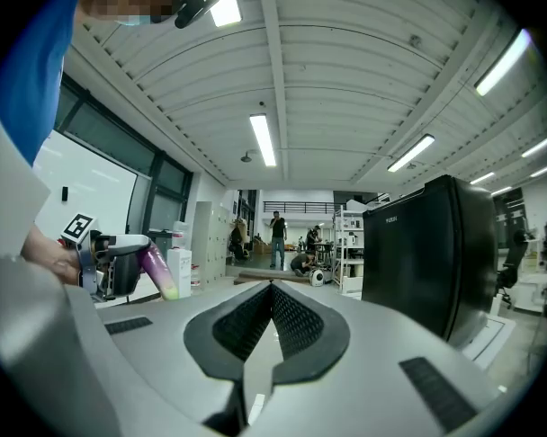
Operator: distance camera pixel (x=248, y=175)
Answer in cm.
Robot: Around 380 centimetres.
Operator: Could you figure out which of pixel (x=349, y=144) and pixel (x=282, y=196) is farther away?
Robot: Pixel (x=282, y=196) sits farther back.
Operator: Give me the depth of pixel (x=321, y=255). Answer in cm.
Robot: Somewhere near 542 centimetres.
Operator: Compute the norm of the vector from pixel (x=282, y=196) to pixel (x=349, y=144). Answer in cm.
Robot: ~391 centimetres
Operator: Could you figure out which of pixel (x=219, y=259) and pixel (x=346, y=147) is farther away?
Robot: Farther: pixel (x=219, y=259)
